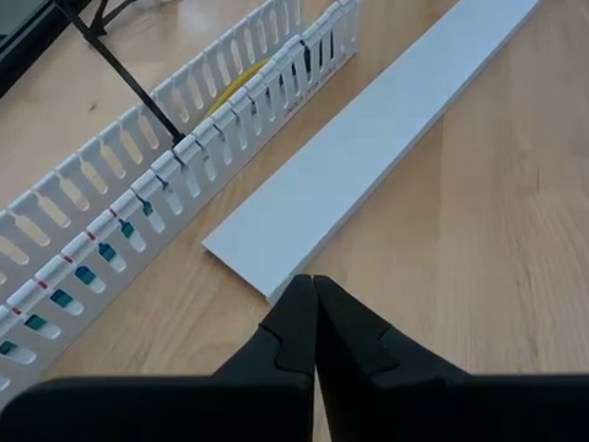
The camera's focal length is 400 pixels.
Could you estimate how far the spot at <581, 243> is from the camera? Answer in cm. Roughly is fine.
20 centimetres

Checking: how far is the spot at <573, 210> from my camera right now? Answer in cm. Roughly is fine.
21 centimetres

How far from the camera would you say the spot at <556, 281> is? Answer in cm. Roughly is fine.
19 centimetres

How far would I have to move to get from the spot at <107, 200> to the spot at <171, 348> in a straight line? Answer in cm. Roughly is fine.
11 centimetres

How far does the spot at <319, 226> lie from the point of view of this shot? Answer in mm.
217 millimetres

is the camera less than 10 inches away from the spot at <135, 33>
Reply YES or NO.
NO

